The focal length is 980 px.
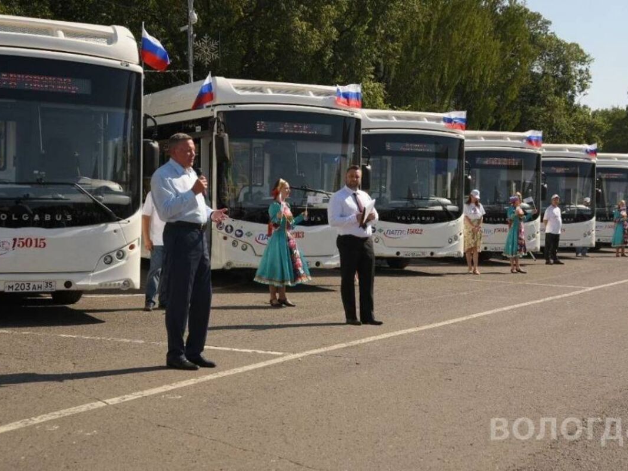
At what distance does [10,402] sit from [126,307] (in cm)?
652

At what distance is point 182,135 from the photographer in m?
8.52

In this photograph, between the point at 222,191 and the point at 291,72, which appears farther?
the point at 291,72

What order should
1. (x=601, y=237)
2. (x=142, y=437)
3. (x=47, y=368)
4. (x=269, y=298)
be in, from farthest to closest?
(x=601, y=237) > (x=269, y=298) > (x=47, y=368) > (x=142, y=437)

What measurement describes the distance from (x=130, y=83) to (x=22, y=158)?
66.1 inches

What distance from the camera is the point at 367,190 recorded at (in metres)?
18.7

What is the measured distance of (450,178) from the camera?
69.1 ft

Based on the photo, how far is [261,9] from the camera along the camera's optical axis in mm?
32147

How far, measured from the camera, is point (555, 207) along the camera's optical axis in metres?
25.3

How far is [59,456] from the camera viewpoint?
568cm

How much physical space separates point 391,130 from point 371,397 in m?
13.7

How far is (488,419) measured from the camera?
678 centimetres

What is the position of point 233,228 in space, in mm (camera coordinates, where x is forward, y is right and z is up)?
(15883, -1293, 109)

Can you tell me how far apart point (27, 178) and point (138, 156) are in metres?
1.44

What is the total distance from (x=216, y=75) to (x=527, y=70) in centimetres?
2878

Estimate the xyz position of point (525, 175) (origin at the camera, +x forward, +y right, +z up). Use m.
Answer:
(24.89, 5.37, 1.52)

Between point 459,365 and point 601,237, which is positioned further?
point 601,237

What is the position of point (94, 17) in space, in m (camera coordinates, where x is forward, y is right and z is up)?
(32.27, -7.20, 7.13)

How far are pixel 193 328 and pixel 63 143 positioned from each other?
3882 millimetres

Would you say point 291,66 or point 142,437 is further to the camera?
point 291,66

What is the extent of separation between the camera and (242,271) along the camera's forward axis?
62.1ft

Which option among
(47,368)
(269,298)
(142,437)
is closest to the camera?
(142,437)

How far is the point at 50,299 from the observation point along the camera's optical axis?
14539 millimetres
